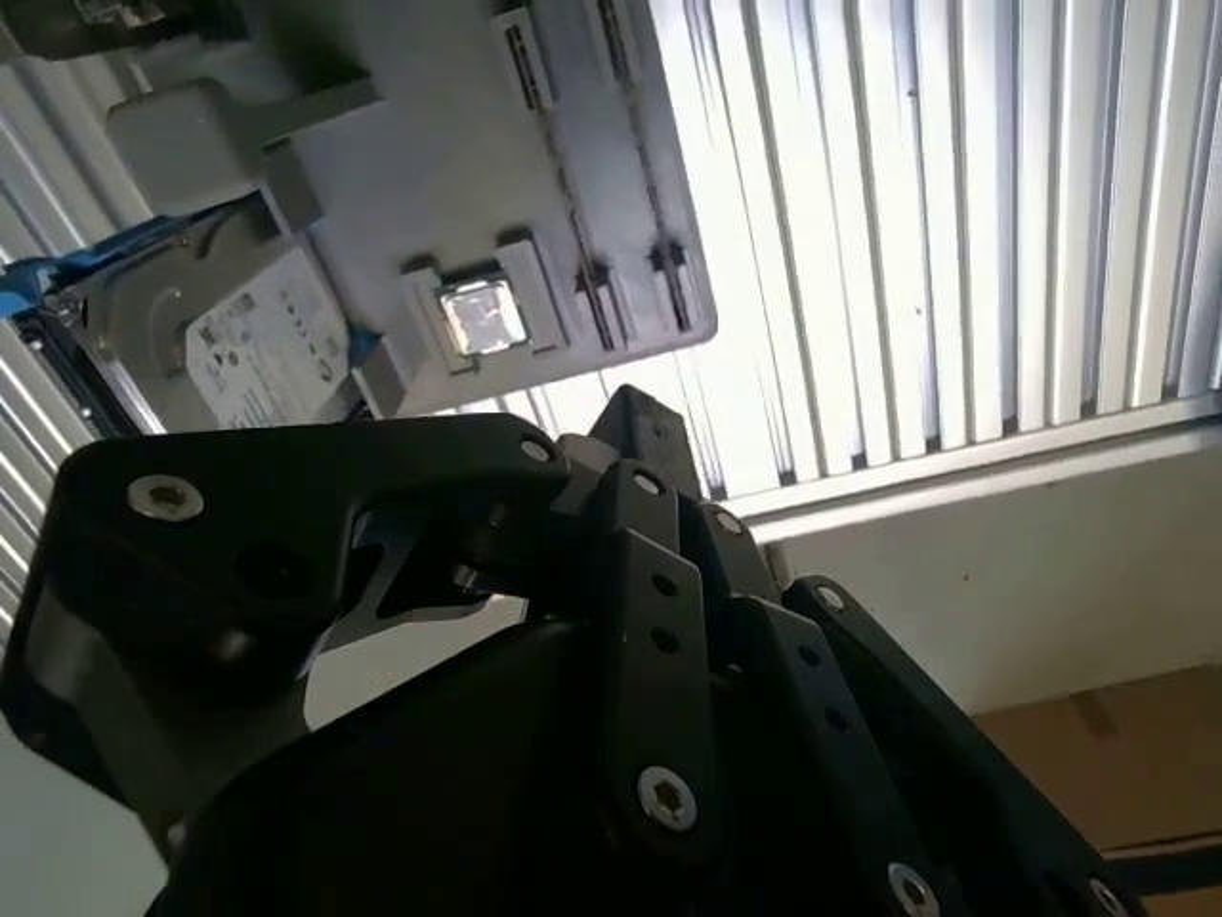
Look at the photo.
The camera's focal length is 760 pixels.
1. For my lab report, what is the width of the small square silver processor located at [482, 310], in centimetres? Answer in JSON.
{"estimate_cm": 3.4}
